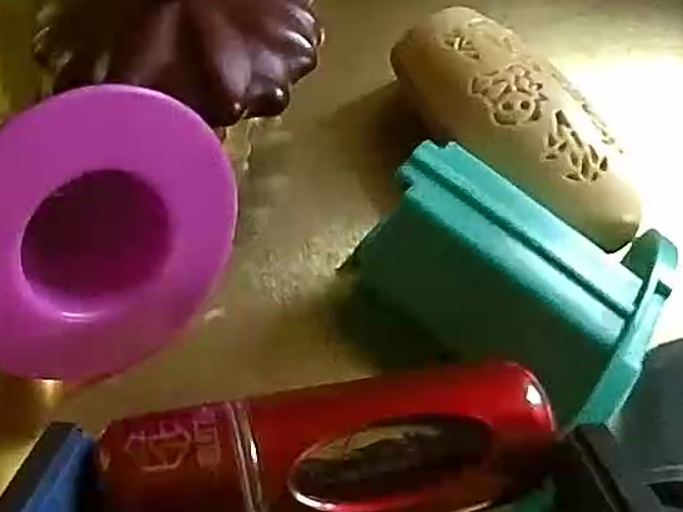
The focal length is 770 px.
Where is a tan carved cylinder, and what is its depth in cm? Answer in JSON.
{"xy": [518, 128], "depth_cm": 16.9}
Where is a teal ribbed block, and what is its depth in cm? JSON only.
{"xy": [512, 290], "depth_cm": 14.0}
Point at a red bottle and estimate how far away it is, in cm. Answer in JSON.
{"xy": [331, 461], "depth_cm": 10.2}
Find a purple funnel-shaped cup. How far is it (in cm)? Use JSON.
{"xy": [88, 234], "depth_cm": 13.6}
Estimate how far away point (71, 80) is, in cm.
14.8
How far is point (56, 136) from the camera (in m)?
0.118
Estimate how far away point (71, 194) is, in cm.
13.2
